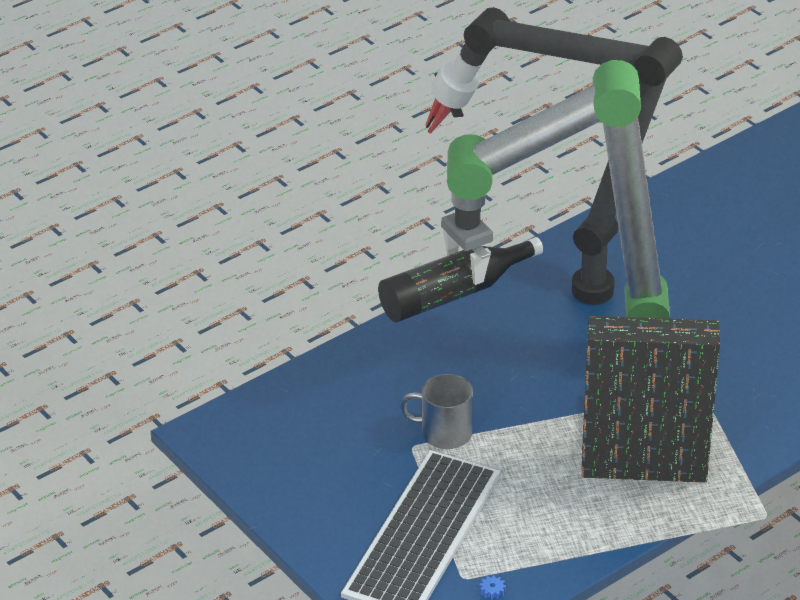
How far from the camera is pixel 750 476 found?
414.0 cm

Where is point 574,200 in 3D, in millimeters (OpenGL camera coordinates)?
(428, 244, -6045)

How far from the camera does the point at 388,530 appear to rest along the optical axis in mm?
4029

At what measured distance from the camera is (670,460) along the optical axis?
410.0 cm

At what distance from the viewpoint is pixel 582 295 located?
4472 mm

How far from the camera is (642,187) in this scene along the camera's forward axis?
406.6cm

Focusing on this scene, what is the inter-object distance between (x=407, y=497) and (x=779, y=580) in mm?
1272

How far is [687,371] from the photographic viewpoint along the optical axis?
397.1 cm

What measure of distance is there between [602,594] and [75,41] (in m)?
2.39

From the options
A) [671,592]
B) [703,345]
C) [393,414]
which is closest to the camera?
[703,345]

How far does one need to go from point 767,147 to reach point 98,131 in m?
2.08

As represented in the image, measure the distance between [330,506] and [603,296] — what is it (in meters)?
0.70

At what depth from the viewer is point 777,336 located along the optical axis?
441.1cm

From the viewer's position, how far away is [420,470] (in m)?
4.14

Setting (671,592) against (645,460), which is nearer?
(645,460)

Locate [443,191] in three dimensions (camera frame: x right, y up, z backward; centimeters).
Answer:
(10.7, 26.7, -607.9)

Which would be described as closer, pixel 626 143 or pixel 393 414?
pixel 626 143
